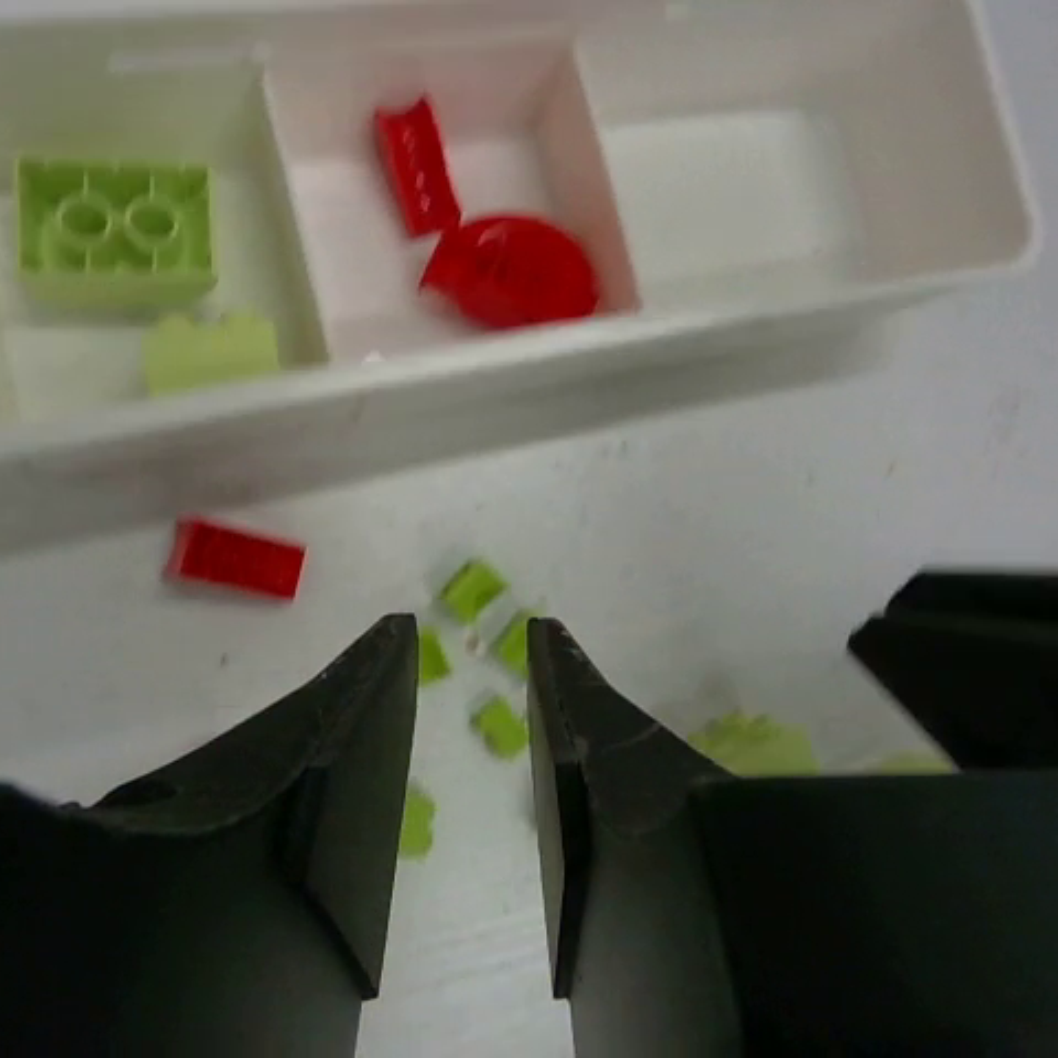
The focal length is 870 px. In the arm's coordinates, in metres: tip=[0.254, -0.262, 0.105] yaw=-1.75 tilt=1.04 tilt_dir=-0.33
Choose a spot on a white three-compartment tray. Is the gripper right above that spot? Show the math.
White three-compartment tray: pixel (772, 170)
Where the gripper would land: (405, 645)
Error right in the picture: about 0.125 m
Error up in the picture: about 0.163 m
Picture right, in the arm's axes = (cos(yaw), sin(yaw)) = (cos(-1.75), sin(-1.75)) = (-0.178, -0.984)
Picture up, in the arm's axes = (-sin(yaw), cos(yaw)) = (0.984, -0.178)
Move = error right * picture right + error up * picture up = 0.125 * (-0.178, -0.984) + 0.163 * (0.984, -0.178) = (0.138, -0.152) m
Goal = tip + move = (0.254, -0.262) + (0.138, -0.152) = (0.392, -0.414) m
Length of the move = sqrt(0.138^2 + (-0.152)^2) = 0.205 m
Lined up (within 0.02 m)? 0.205 >= 0.02, so no
